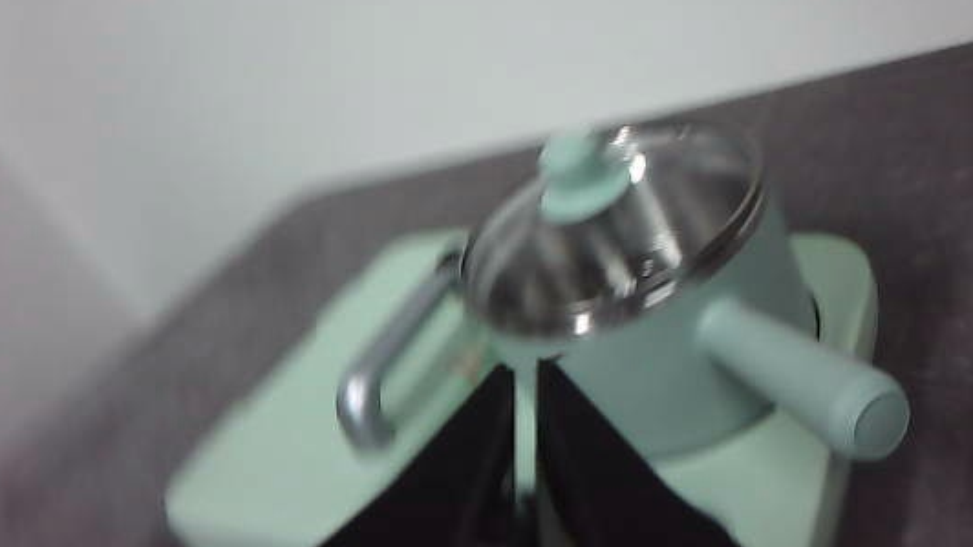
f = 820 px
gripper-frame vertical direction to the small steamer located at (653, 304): down
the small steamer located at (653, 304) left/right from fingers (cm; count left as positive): -5
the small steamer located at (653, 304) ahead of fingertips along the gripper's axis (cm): 19
